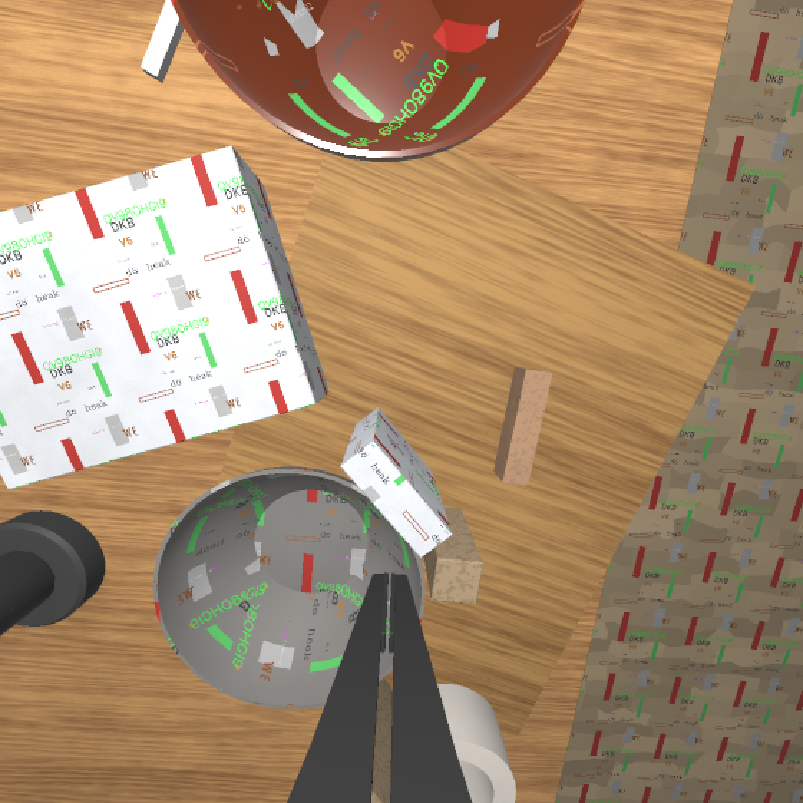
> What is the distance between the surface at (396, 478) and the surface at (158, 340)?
0.166 m.
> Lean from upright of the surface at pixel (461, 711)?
0 degrees.
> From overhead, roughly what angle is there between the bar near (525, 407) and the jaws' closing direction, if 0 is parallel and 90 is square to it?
84 degrees.
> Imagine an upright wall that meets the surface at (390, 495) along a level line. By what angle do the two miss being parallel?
90 degrees.
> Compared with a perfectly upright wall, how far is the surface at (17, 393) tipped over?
90 degrees.
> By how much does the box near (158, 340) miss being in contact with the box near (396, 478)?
0.033 m.
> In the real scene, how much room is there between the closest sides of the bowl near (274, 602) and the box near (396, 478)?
0.004 m.
